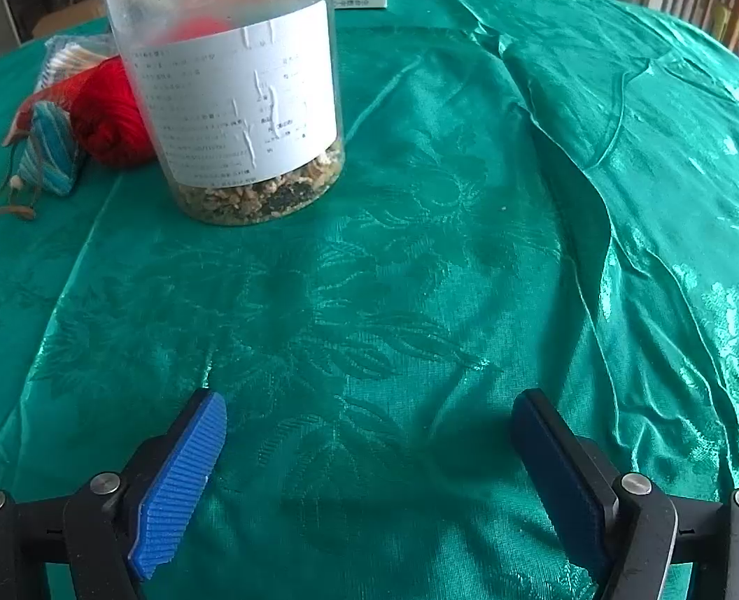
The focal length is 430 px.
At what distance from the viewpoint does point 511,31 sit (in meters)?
0.30

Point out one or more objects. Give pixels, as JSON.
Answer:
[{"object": "clear plastic jar", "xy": [229, 54]}]

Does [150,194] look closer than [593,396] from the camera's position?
No

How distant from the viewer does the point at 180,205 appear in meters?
0.17

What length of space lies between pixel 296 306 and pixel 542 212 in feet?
0.35

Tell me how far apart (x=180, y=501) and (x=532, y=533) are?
88 mm

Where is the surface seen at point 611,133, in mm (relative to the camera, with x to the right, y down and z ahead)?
(141, -95, 208)

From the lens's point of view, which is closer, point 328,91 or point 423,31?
point 328,91

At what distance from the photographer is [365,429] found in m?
0.12

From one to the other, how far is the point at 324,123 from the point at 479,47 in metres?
0.19

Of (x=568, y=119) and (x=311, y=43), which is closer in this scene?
(x=311, y=43)

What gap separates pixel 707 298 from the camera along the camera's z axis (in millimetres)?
140

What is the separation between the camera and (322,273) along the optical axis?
0.15 metres

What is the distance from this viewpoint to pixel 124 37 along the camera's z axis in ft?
0.34

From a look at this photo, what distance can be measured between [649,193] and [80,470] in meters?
0.27

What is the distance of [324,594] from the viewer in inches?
3.58

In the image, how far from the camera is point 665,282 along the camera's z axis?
0.14 meters

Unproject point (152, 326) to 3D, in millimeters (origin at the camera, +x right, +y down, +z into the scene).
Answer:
(-77, 10, 139)
